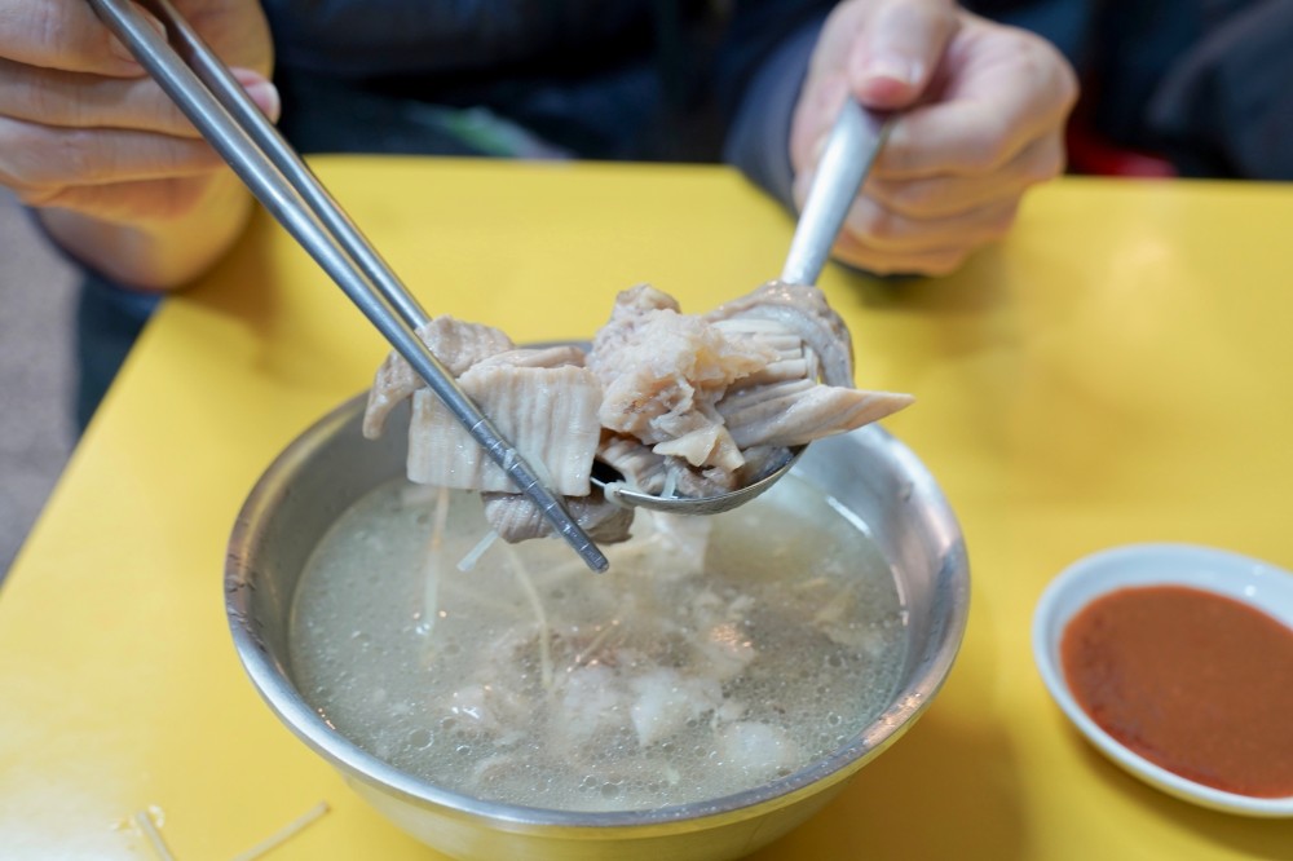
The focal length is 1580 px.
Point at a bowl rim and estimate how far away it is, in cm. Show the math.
Pixel: (555, 817)
Opposite edges: (239, 657), (932, 693)
Span in the image = √((932 − 239)² + (693 − 657)²) = 694 px
Real span ≈ 11.8 cm
Depth = focal length × real span ÷ span in the image = 1580 × 11.8 ÷ 694 = 26.9 cm
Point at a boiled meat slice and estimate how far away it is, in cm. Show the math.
Pixel: (520, 419)
Opposite edges: (409, 444), (596, 415)
Span in the image = √((596 − 409)² + (444 − 415)²) = 189 px
Real span ≈ 3.6 cm
Depth = focal length × real span ÷ span in the image = 1580 × 3.6 ÷ 189 = 30.1 cm
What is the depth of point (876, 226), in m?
0.421
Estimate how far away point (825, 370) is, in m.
0.325
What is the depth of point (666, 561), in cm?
34.5
